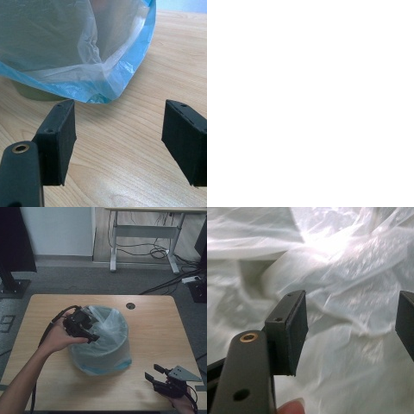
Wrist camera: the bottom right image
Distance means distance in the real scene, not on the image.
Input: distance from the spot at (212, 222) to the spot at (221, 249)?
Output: Roughly 0.7 in
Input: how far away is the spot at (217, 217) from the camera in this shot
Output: Roughly 5.7 in
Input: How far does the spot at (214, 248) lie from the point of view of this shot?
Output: Roughly 5.7 in
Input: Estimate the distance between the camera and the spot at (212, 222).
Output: Roughly 5.7 in
